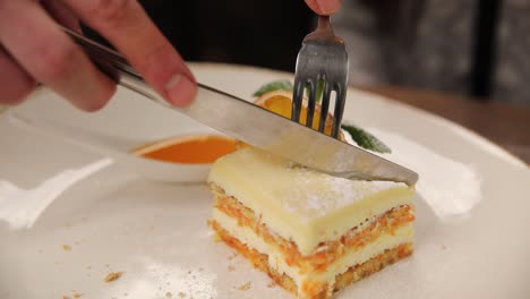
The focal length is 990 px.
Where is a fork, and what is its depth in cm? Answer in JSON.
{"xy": [324, 70], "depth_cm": 39.9}
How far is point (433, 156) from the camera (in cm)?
48.7
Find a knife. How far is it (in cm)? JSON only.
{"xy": [256, 126], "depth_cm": 38.6}
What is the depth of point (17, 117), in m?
0.471
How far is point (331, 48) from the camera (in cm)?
39.8
